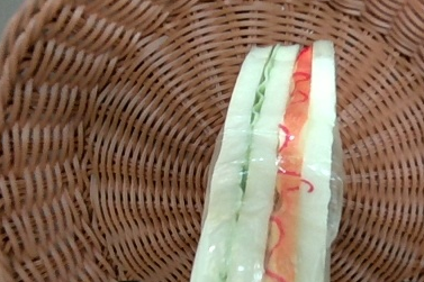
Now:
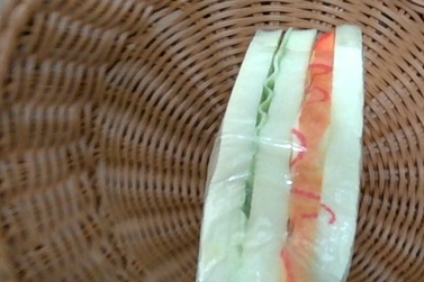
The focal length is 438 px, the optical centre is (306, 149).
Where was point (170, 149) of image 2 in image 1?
[159, 163]
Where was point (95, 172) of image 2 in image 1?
[87, 187]
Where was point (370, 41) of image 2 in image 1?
[338, 58]
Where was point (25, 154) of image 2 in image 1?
[23, 171]
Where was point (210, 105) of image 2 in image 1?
[196, 120]
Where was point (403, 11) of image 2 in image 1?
[366, 32]
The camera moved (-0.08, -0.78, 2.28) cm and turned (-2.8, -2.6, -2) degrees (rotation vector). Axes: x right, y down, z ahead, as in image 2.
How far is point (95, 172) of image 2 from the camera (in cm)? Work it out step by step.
Match in image 1: (87, 187)
Lens distortion: small
With the camera's turn undone = (87, 187) rotated by (2.8, 2.6, 2) degrees = (111, 158)
Shift in x = 111 - 95 = 16 px
Pixels from centre = 111 - 306 = -195 px
Depth = (focal length · move right - pixels from centre · move ahead) / shift = (438 · (-0.08) - (-195) · 2.28) / 16 = (-35.04 - (-444.6)) / 16 = 409.56 / 16 = 25.6 cm
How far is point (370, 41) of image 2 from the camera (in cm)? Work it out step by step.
Match in image 1: (338, 58)
Lens distortion: small
With the camera's turn undone = (338, 58) rotated by (2.8, 2.6, 2) degrees = (362, 37)
Shift in x = 362 - 370 = -8 px, too small to triangulate
Depth ≈ 22.4 cm
